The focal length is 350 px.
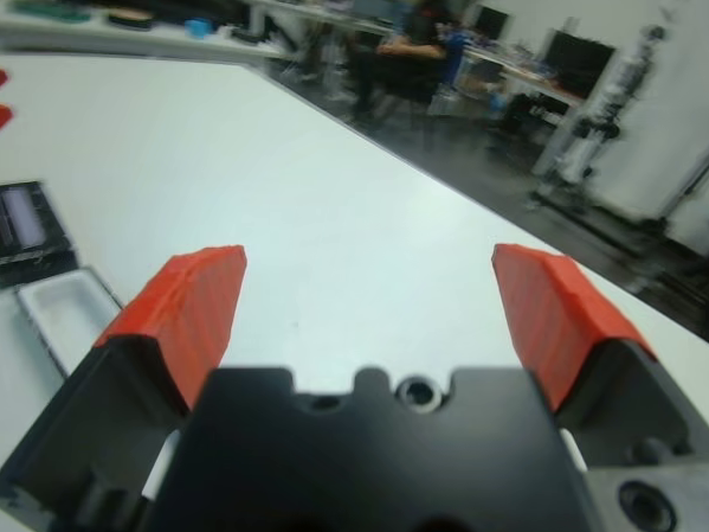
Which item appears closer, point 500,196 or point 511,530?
point 511,530

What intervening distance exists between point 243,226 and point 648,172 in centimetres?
272.7

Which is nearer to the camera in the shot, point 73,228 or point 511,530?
point 511,530

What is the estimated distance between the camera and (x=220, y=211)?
1.261 feet

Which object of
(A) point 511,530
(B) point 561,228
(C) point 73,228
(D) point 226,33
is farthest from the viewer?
(B) point 561,228

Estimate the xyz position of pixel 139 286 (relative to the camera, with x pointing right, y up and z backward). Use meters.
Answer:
(-0.168, -0.016, -0.281)

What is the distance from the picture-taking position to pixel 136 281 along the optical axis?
11.20 inches

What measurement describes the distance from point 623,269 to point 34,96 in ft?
7.88

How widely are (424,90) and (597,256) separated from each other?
4.781 feet

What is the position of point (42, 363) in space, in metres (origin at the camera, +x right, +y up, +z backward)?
(-0.192, -0.060, -0.217)

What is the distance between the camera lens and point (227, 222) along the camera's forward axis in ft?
1.22

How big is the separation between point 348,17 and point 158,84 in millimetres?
1935

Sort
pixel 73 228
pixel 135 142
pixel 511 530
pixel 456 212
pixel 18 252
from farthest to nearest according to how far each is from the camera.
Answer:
pixel 456 212 → pixel 135 142 → pixel 73 228 → pixel 18 252 → pixel 511 530

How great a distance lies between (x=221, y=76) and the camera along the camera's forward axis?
0.73m

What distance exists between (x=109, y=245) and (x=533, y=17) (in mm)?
3446

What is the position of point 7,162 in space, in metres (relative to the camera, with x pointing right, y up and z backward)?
(-0.343, 0.102, -0.358)

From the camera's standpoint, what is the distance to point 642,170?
2.20 metres

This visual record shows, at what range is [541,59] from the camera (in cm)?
243.6

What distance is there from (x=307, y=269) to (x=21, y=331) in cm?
20.9

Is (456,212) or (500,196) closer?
(456,212)

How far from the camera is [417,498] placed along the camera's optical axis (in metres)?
0.04

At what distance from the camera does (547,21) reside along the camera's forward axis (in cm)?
267.1

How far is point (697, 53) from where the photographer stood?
1.87 metres
